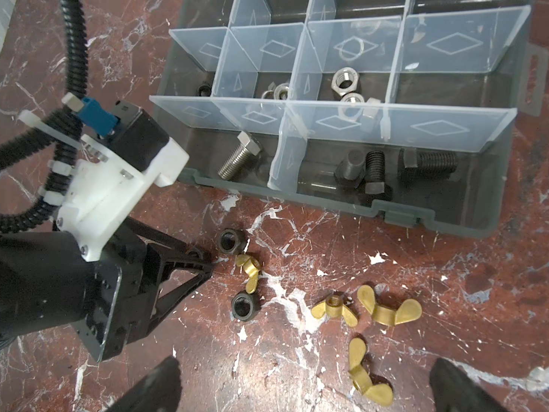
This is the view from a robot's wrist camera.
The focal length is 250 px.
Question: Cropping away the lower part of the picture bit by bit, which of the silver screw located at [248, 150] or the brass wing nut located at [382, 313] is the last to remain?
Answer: The silver screw

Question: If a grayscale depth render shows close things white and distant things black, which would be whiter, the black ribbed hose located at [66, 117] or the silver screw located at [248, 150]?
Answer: The black ribbed hose

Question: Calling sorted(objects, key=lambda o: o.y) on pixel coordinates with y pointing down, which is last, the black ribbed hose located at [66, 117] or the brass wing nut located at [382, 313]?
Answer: The brass wing nut

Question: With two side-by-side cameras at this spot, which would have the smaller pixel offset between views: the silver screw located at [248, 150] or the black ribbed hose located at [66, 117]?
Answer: The silver screw

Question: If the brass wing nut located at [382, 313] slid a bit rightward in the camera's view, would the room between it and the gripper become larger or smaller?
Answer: Larger

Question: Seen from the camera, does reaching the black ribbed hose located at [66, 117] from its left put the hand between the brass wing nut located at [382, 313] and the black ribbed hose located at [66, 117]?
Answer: No

